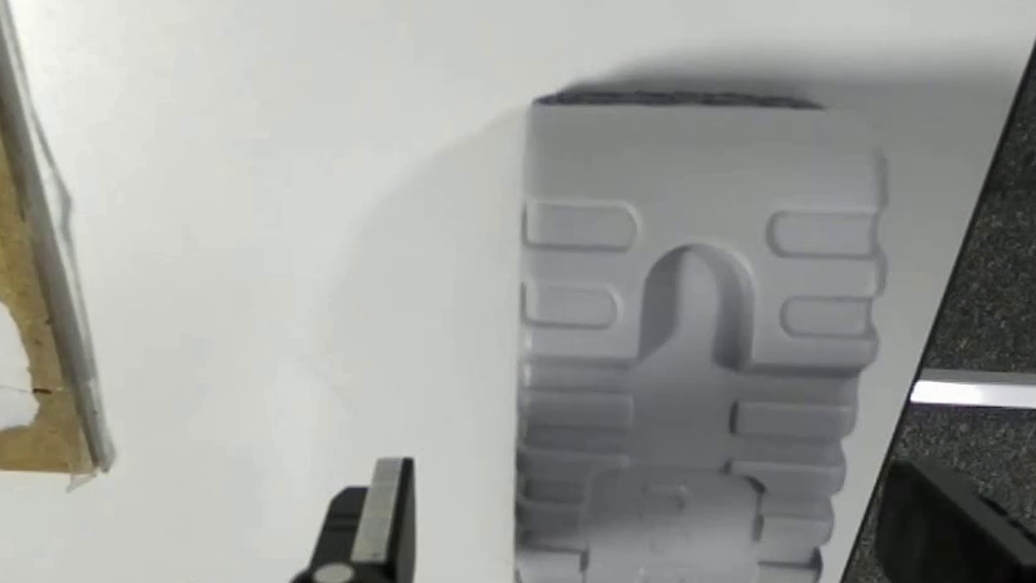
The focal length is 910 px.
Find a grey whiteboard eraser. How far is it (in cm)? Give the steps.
Location: (693, 421)
Edges: (517, 377), (859, 387)
Apparent span = sqrt((859 - 517)**2 + (387 - 377)**2) = 342 px
True span ~ 5.2 cm
Distance = focal length * true span / apparent span = 910 * 5.2 / 342 = 13.8 cm
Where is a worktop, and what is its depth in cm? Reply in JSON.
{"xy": [230, 287], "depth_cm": 19.8}
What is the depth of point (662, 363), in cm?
13.8
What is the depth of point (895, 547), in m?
0.158
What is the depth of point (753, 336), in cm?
13.4
